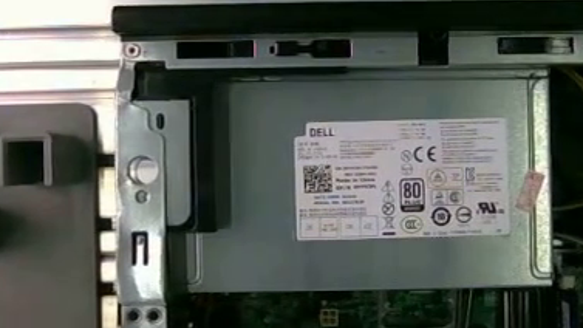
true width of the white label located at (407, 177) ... 4.2 centimetres
